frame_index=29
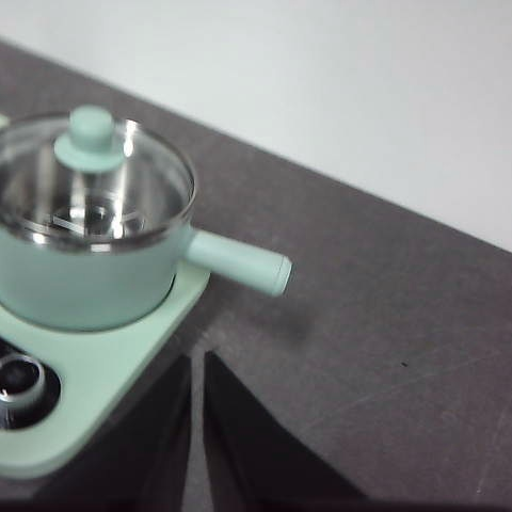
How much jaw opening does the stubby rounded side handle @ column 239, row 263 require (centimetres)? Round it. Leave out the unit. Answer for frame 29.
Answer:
3
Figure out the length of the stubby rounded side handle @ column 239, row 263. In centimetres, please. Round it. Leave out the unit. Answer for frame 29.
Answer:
8
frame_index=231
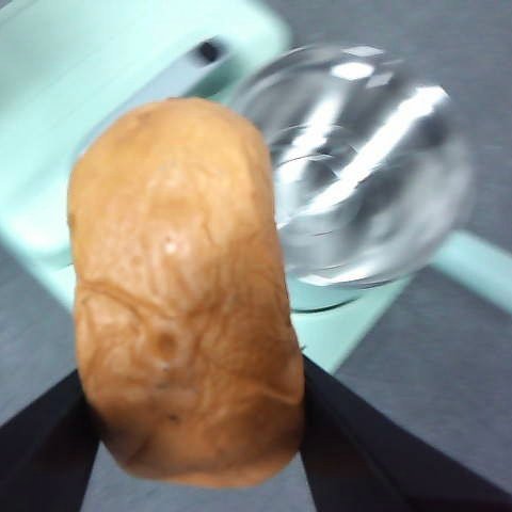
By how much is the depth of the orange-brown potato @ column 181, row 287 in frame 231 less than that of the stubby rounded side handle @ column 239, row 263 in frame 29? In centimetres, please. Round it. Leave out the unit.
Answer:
26
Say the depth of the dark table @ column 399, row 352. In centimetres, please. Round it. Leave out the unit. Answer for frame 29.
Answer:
48
